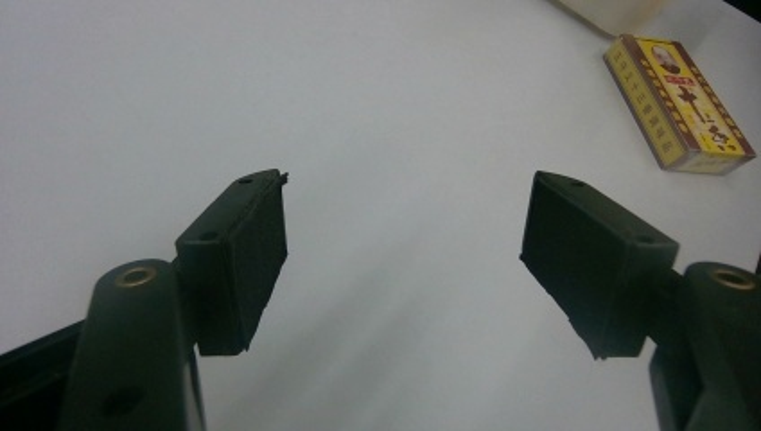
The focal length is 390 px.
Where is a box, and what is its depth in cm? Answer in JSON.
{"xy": [690, 130], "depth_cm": 26.7}
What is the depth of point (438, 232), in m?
0.21
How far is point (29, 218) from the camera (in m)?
0.17
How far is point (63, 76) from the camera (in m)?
0.20
